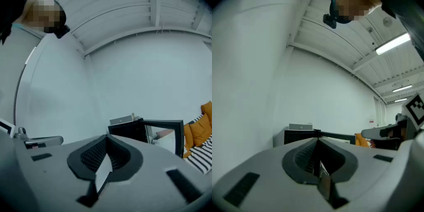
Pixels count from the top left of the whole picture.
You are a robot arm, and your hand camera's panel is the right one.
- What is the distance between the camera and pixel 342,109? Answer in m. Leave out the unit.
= 1.31
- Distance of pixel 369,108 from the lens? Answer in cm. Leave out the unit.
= 190
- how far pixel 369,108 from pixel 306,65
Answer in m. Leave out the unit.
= 2.39
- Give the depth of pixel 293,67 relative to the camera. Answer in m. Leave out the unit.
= 0.94
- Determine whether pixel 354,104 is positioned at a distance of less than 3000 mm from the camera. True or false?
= true
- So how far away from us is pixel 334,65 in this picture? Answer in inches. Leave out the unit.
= 55
